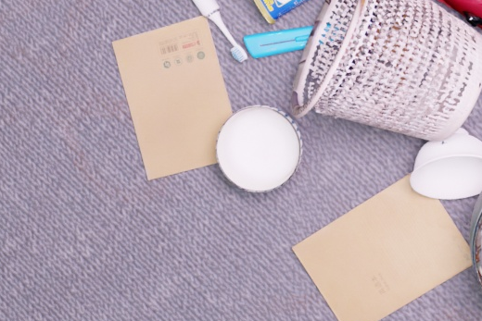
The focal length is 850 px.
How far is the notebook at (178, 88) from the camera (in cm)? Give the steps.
Endpoints: (160, 28), (197, 168)
Physical span ~ 20.8 cm
Apparent span = sqrt((197 - 160)**2 + (168 - 28)**2) = 145 px
Distance = focal length * physical span / apparent span = 850 * 20.8 / 145 = 121.9 cm
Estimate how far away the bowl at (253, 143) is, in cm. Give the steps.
Endpoints: (258, 105), (258, 192)
Physical span ~ 12.0 cm
Apparent span = 192 - 105 = 87 px
Distance = focal length * physical span / apparent span = 850 * 12.0 / 87 = 117.2 cm
